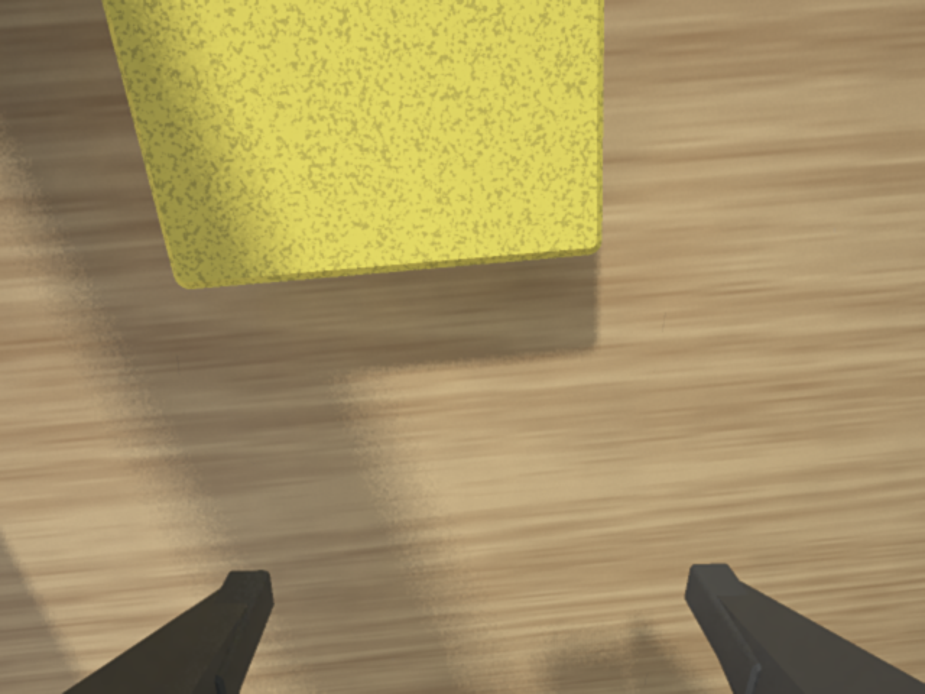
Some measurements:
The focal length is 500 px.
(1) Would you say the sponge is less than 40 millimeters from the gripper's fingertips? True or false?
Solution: False.
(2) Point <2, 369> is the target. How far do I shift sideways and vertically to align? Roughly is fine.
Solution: Left: 146 millimeters; up: 7 millimeters.
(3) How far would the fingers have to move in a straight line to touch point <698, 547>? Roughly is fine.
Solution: About 144 millimeters.
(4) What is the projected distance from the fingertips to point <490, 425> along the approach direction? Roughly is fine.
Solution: About 87 millimeters.
